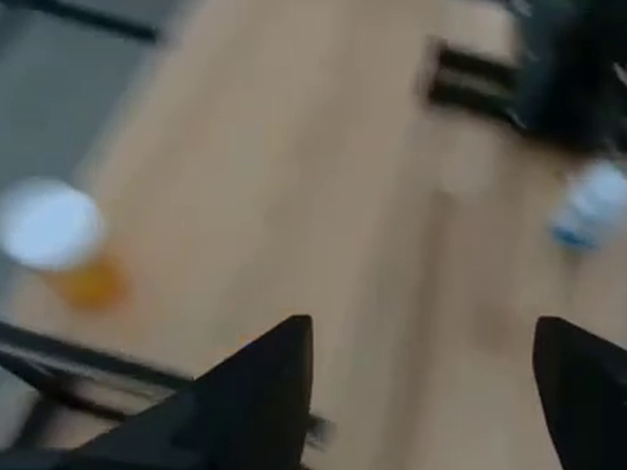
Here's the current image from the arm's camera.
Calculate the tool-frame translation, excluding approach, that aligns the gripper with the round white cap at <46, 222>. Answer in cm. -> left: 17.4 centimetres, then down: 2.8 centimetres
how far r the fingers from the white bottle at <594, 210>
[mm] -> 446 millimetres
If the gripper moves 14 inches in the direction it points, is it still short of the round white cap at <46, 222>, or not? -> no
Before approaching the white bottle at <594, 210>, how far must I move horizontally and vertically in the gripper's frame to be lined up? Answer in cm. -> right: 18.1 centimetres, then down: 8.7 centimetres
